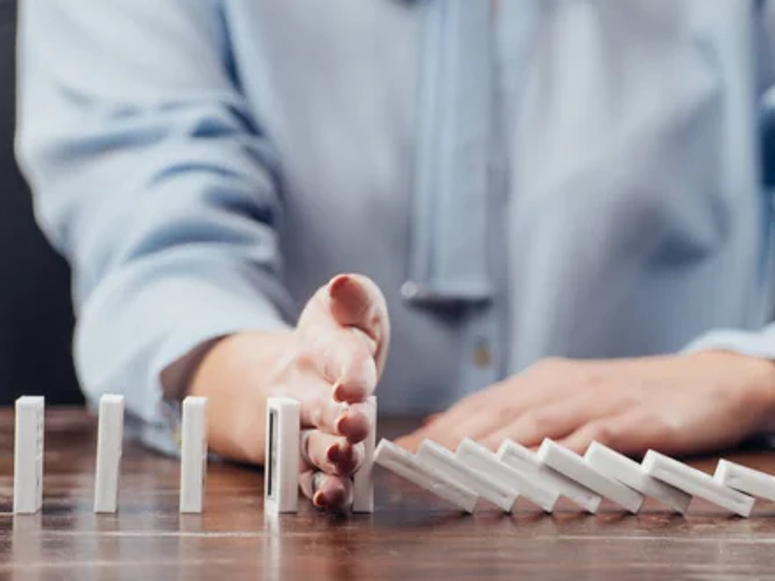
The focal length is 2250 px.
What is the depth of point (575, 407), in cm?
114.4
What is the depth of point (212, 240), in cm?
134.2
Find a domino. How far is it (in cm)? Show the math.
Pixel: (29, 455)
Edge pixels: (29, 397), (29, 513)
Apparent size = 513 − 397 = 116 px
Actual size ≈ 4.8 cm
Distance = focal length × actual size / apparent size = 2250 × 4.8 / 116 = 93.1 cm
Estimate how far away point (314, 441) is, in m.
0.939
